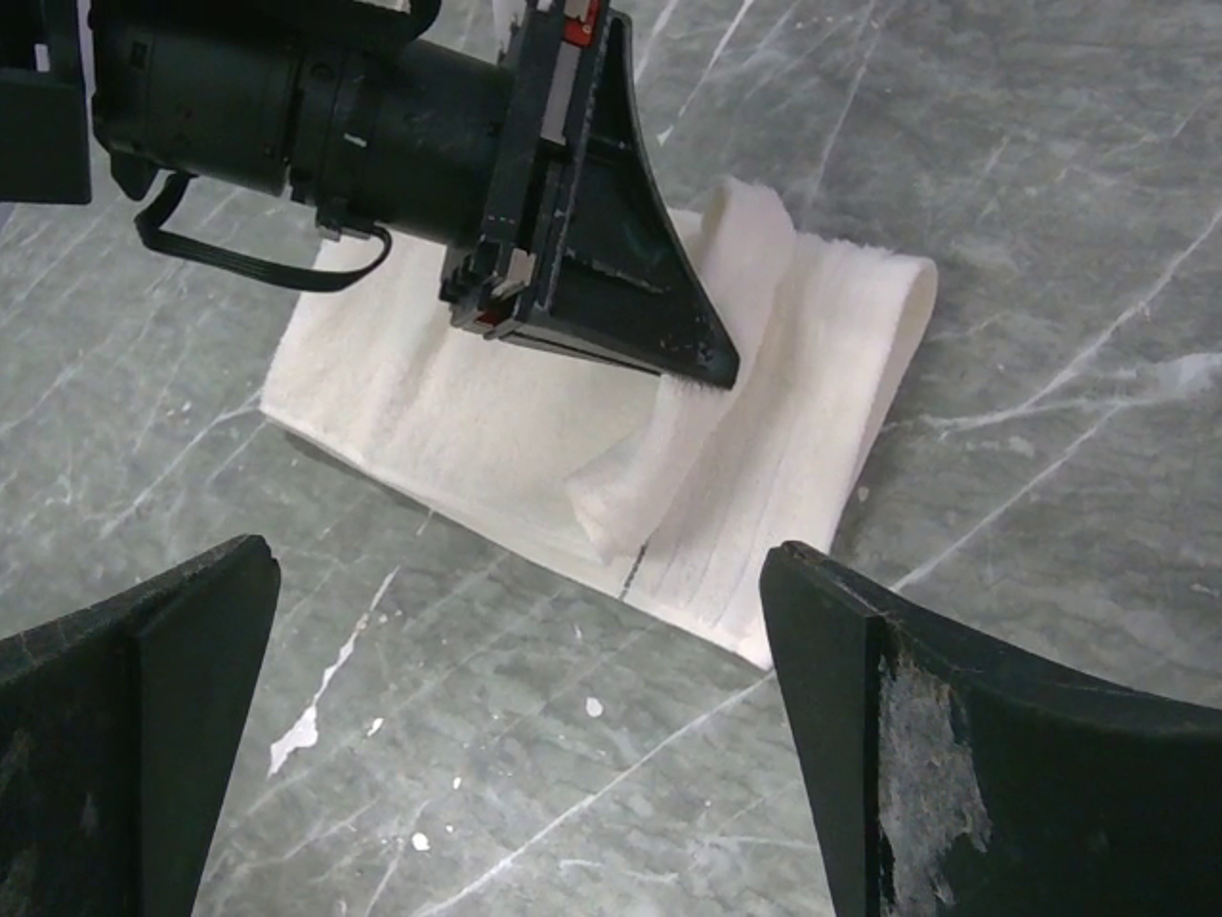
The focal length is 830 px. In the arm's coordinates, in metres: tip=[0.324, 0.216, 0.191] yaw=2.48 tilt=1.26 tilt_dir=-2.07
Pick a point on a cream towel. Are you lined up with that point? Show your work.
Cream towel: pixel (377, 392)
Going straight down, the gripper lands at: (752, 661)
Error right in the picture ~ -0.166 m
Error up in the picture ~ 0.132 m
Picture right, in the arm's axes = (cos(yaw), sin(yaw)) = (cos(2.48), sin(2.48)) = (-0.789, 0.614)
Picture up, in the arm's axes = (-sin(yaw), cos(yaw)) = (-0.614, -0.789)
Move = error right * picture right + error up * picture up = -0.166 * (-0.789, 0.614) + 0.132 * (-0.614, -0.789) = (0.050, -0.206) m
New position = tip + move = (0.324, 0.216) + (0.050, -0.206) = (0.374, 0.010) m
Distance to move = sqrt(0.050**2 + (-0.206)**2) = 0.212 m
Lined up (within 0.02 m)? 0.212 >= 0.02, so no
